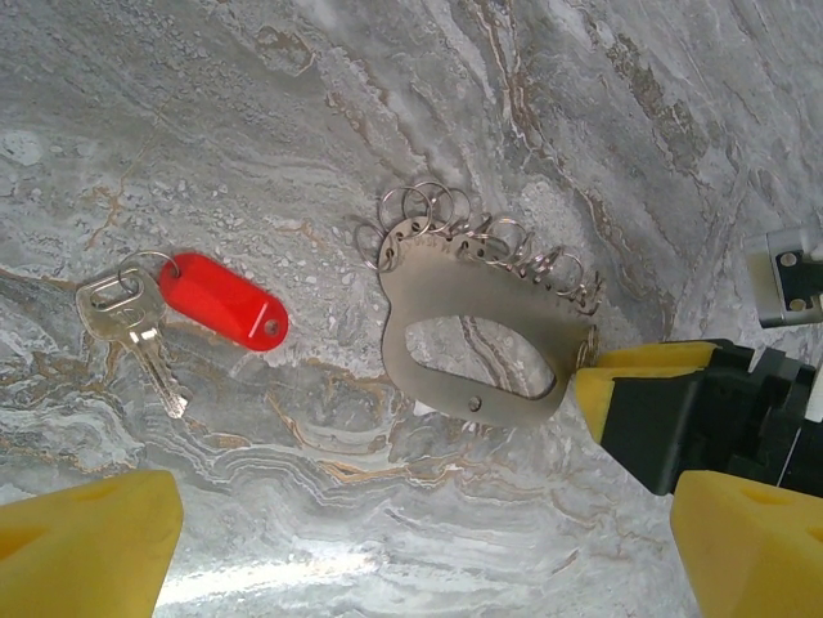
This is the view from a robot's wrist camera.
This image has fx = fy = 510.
A stop to keep the key at 126,318 from being dragged toward the gripper should go on which side of the key at 126,318, left or right, in the camera's view? Right.
Someone directly behind the camera, looking where it looks, wants to face the key at 126,318. Should they turn left or right? Left.
